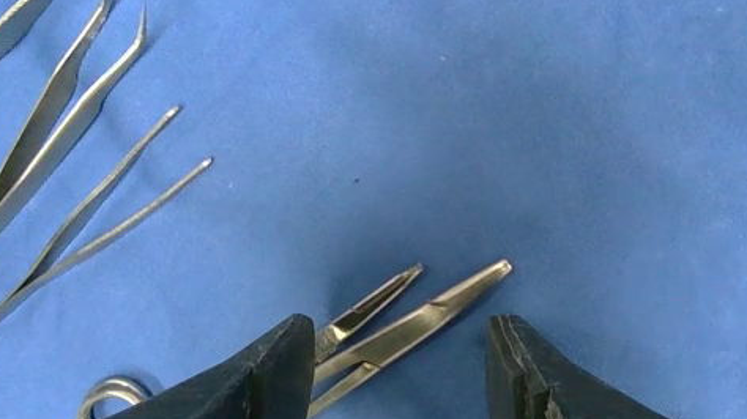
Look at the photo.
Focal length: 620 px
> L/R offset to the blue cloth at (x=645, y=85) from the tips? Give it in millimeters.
53 right
